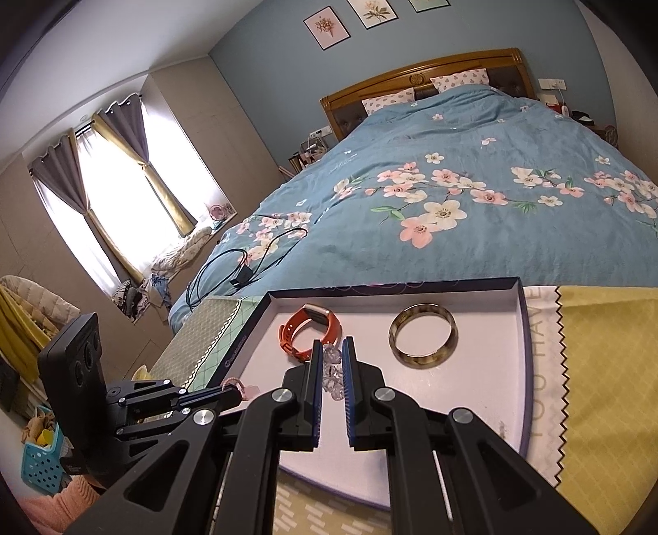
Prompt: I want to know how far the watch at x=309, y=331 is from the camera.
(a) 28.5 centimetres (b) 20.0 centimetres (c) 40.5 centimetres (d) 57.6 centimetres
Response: a

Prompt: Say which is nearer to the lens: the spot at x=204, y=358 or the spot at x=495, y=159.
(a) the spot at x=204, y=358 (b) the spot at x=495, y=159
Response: a

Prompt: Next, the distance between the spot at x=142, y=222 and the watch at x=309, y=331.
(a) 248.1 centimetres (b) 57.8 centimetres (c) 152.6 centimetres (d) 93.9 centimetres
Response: a

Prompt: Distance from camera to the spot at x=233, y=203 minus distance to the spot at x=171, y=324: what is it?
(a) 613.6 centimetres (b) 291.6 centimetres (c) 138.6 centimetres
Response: c

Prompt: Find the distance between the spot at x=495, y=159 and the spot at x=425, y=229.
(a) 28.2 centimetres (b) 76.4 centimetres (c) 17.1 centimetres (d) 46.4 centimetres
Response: d

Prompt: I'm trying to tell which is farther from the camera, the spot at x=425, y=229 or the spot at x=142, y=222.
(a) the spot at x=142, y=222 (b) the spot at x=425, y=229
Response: a

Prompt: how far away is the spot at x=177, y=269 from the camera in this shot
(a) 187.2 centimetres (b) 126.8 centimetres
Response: a

